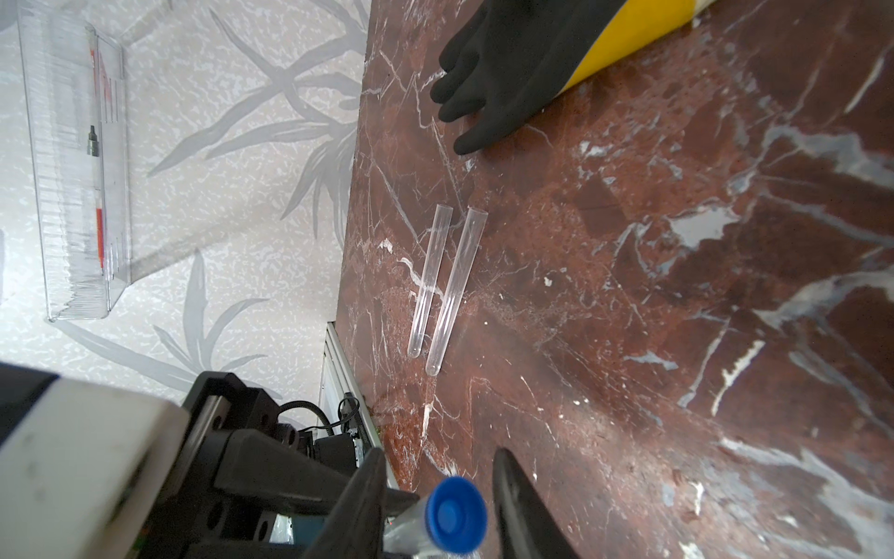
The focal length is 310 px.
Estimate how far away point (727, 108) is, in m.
0.12
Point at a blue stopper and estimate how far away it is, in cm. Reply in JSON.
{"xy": [454, 507], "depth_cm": 8.3}
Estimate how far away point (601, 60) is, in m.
0.15
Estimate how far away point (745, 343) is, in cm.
11.5
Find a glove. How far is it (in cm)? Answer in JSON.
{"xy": [526, 47], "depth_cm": 18.6}
